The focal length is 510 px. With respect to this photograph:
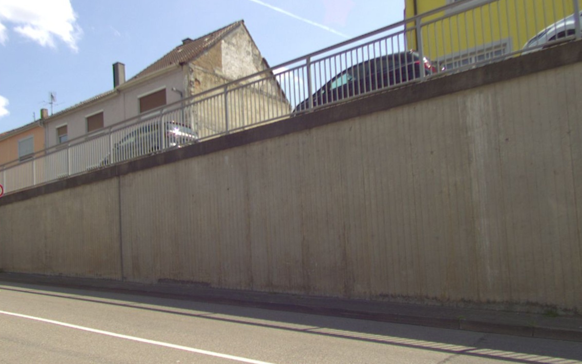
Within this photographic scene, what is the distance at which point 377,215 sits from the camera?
10.2 m

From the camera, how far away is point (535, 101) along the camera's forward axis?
8.90m

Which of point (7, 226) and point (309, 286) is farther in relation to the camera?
point (7, 226)

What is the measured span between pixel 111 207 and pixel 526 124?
11.3 metres

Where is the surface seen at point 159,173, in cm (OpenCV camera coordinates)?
(-367, -23, 1398)

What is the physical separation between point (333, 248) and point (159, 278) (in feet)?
18.1

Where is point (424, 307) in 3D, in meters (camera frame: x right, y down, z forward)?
(2.41, 2.23, 9.48)

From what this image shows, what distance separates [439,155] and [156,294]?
7.47 metres

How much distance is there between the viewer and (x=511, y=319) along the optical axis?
8274mm

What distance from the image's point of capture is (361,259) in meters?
10.3

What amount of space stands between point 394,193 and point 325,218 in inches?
61.5

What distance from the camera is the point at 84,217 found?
15926mm

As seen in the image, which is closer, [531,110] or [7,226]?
[531,110]

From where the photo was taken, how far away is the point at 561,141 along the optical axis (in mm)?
8622

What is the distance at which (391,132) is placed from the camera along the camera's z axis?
33.6ft

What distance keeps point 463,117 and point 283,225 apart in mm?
4235

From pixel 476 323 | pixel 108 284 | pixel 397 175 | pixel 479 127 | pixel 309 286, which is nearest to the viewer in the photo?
pixel 476 323

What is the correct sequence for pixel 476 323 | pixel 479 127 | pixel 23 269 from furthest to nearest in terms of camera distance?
pixel 23 269, pixel 479 127, pixel 476 323

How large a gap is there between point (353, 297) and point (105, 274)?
838 centimetres

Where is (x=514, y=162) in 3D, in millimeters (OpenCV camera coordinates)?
(3630, -285, 8946)

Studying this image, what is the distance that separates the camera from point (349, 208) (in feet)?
34.7

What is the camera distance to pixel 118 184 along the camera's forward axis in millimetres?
15038

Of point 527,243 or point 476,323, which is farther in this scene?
point 527,243
